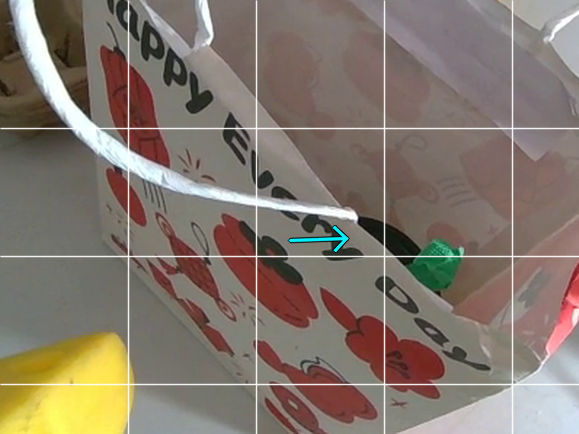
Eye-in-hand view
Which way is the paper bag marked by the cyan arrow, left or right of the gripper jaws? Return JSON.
{"answer": "left"}
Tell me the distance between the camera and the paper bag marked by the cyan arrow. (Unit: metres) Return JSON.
{"answer_m": 0.172}
